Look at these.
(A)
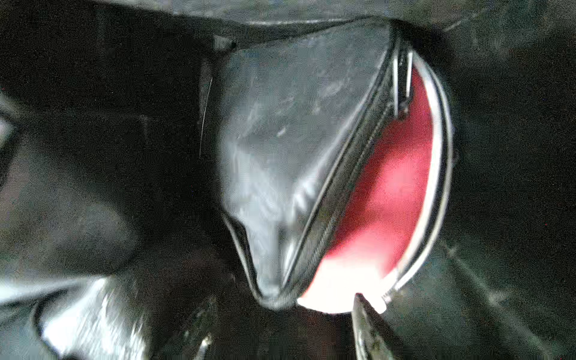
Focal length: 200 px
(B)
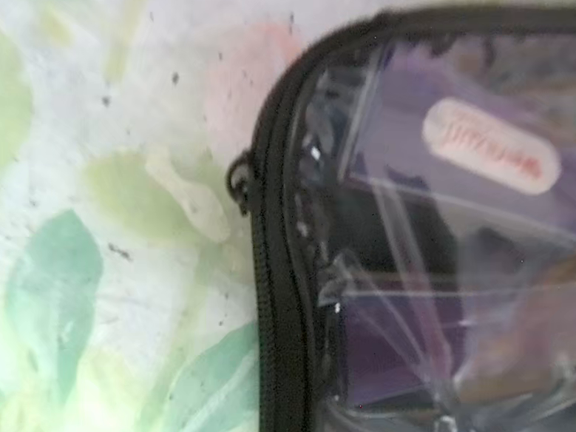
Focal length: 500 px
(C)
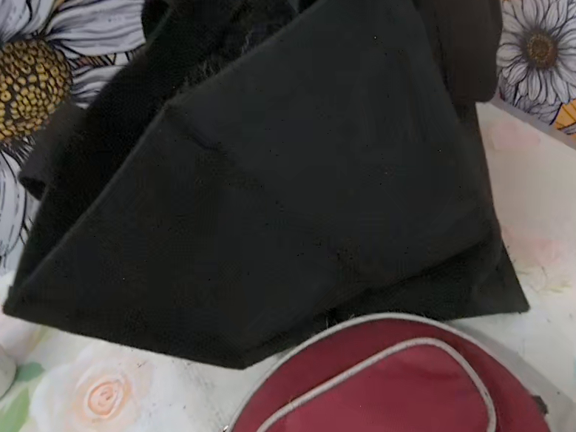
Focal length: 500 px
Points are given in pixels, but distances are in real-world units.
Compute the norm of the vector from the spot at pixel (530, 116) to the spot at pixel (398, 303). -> The distance is about 0.326m.
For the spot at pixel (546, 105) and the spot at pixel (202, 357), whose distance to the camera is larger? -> The spot at pixel (546, 105), by depth.
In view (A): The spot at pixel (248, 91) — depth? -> Roughly 0.158m.
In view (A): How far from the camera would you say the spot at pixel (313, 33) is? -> About 0.118m.
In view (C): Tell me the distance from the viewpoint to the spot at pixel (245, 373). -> I'd estimate 0.370m.
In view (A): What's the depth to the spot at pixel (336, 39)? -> It's 0.108m away.
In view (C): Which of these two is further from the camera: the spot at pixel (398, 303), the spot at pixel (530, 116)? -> That would be the spot at pixel (530, 116).
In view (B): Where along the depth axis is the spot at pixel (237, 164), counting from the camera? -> Close to 0.142m.
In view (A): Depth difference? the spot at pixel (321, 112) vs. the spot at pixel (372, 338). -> 0.037m farther.
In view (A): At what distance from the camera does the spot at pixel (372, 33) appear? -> 0.096m.
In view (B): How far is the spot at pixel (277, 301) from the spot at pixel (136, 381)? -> Close to 0.046m.
